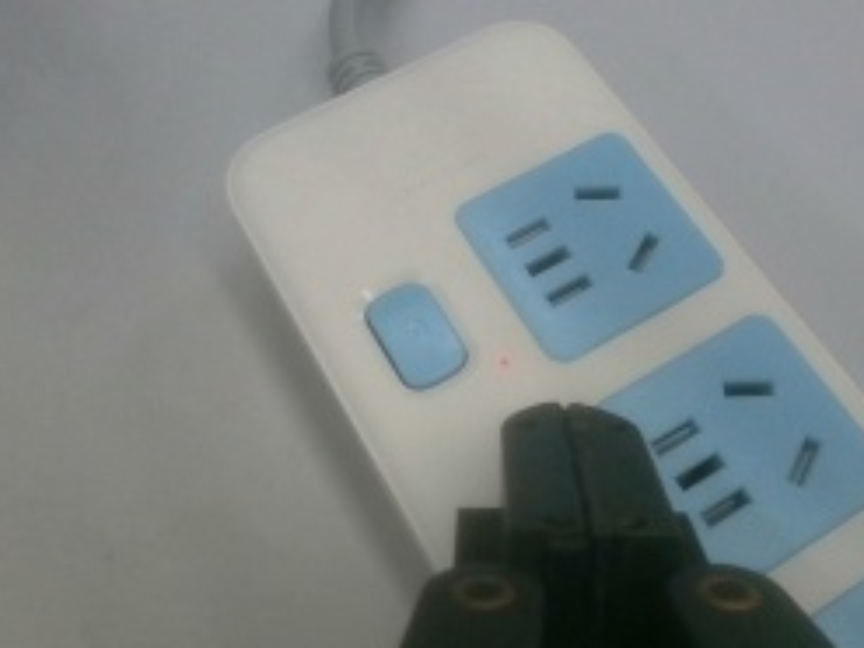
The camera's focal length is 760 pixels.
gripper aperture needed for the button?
Maybe 11mm.
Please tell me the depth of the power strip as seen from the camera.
It's roughly 125mm from the lens.
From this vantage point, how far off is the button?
Somewhere near 121mm.
